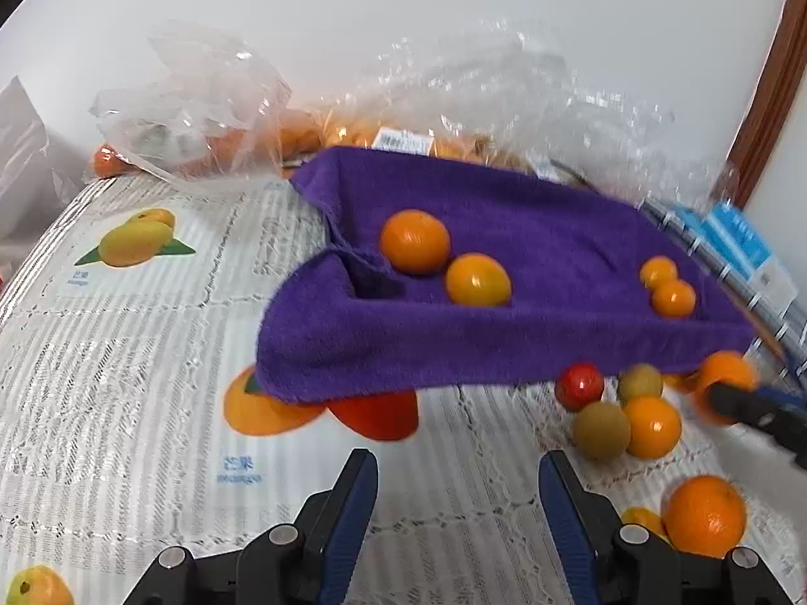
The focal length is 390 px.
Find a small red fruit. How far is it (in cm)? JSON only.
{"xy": [580, 387], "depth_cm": 17.8}
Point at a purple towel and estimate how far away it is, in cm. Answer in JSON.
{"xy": [349, 326], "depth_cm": 14.3}
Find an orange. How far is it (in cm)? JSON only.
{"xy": [704, 513], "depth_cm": 13.3}
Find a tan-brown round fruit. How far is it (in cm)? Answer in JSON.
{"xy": [601, 433], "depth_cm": 16.1}
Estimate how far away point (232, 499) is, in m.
0.11
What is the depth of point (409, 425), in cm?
15.9
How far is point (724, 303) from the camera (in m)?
0.29
